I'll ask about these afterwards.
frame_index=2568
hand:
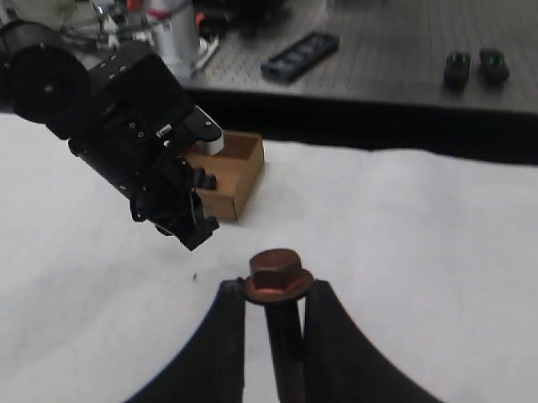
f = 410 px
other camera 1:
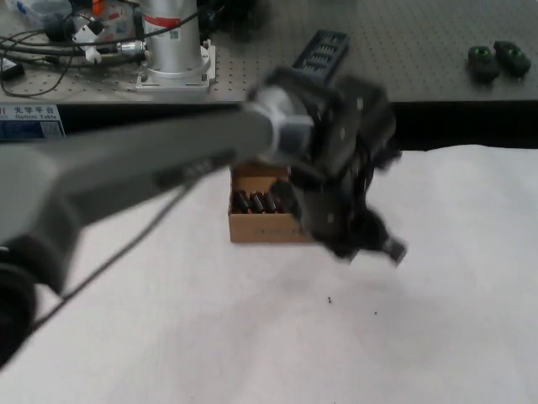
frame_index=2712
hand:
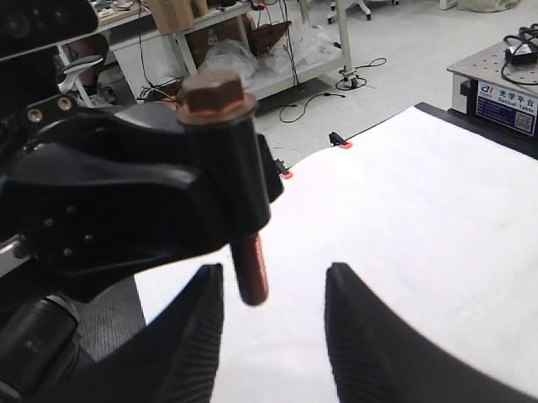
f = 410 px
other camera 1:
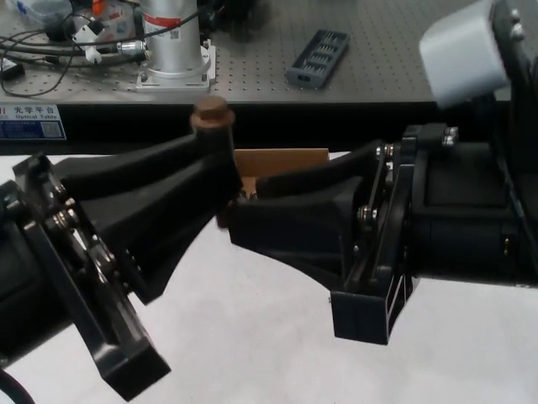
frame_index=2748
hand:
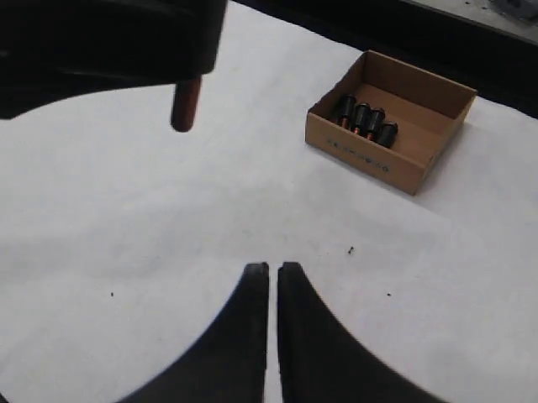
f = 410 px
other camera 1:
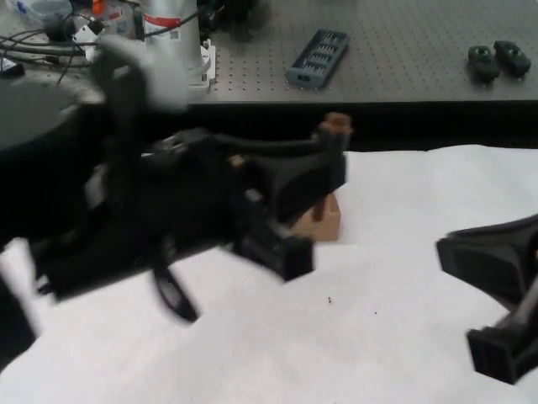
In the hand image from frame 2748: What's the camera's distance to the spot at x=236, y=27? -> 0.65 m
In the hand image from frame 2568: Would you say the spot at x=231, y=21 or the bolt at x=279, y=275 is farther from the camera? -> the spot at x=231, y=21
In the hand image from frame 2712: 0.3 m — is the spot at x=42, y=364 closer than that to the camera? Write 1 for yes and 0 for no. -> 0
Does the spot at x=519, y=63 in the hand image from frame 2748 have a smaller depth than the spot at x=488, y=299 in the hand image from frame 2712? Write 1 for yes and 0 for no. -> 0
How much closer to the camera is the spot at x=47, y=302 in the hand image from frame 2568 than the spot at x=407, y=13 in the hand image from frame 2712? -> 2.79 m
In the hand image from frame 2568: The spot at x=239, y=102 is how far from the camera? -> 0.78 m
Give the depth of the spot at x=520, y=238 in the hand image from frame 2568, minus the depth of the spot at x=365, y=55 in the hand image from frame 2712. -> -2.32 m
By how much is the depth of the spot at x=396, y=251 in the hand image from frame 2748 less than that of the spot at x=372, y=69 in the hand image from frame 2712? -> 2.22 m
